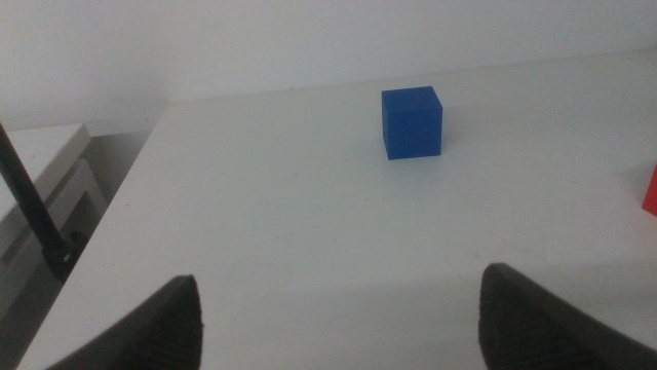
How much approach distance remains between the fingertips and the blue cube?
31.5 centimetres
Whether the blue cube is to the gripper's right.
yep
